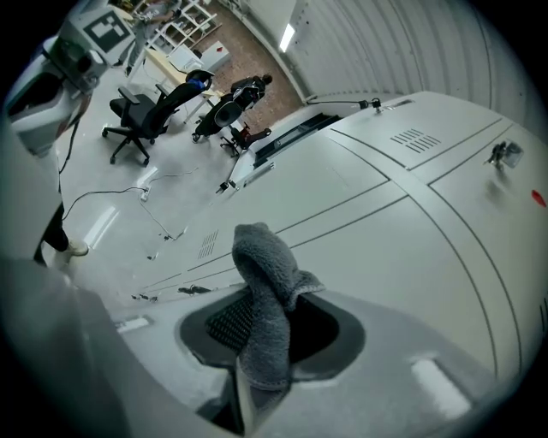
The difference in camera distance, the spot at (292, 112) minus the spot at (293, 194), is 323 centimetres.
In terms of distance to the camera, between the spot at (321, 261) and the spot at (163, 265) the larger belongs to the spot at (163, 265).
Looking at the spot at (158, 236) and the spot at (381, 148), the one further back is the spot at (158, 236).
